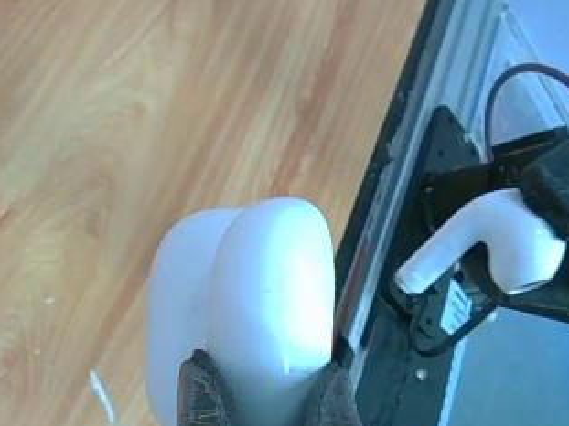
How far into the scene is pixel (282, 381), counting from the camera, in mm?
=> 135
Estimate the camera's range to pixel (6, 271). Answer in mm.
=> 353
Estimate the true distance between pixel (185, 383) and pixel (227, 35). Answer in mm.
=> 392
